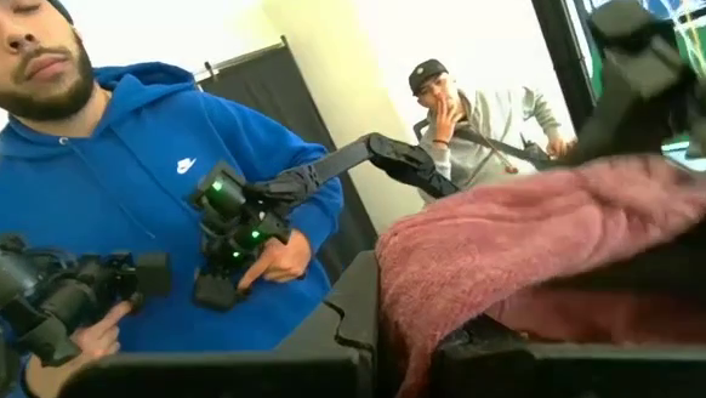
range offset the point at x=157, y=131 behind the point at x=206, y=299 (inches): 4.0
lens-to-point at x=365, y=119 distance (inches): 108.6
camera-to-point at x=208, y=197 distance (inches): 22.5
depth of the point at x=246, y=208 (inches): 23.4
the point at x=119, y=47 depth value (inches): 72.1
the point at x=306, y=121 distance from lens (inches): 83.6
